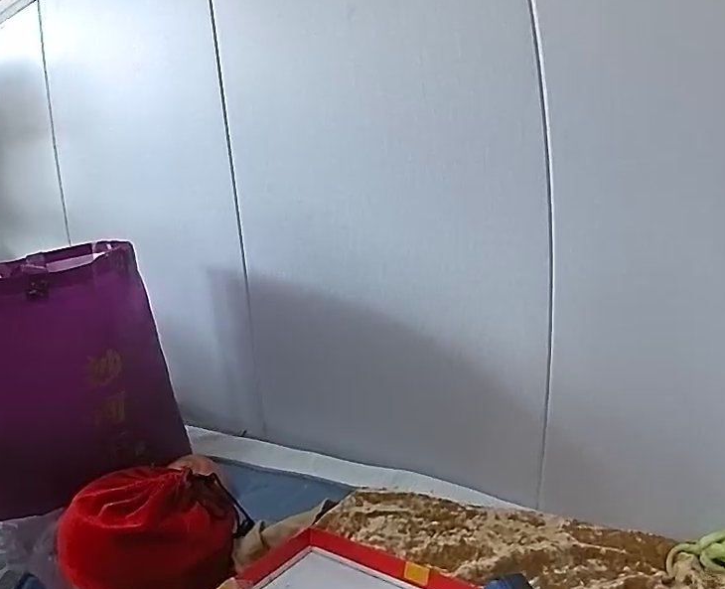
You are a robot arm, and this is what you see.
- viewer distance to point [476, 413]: 66 cm
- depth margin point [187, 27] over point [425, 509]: 11 cm
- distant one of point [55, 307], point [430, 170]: point [430, 170]
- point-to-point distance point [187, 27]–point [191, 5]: 3 cm
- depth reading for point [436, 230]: 64 cm
